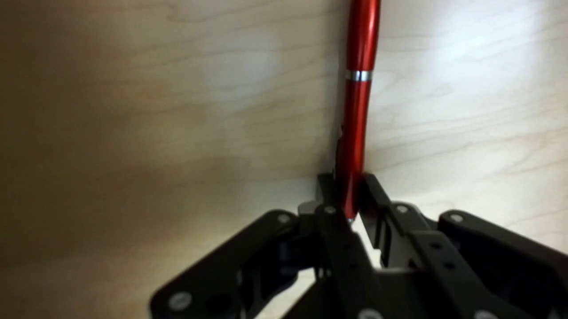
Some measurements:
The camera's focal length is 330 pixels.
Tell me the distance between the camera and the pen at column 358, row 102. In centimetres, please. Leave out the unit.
14.6
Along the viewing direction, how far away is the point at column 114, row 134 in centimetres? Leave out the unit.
16.1
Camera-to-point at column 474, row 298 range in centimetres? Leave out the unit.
7.4
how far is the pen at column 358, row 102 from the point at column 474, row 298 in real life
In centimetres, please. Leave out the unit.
9.3
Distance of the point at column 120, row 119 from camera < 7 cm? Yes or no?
No.
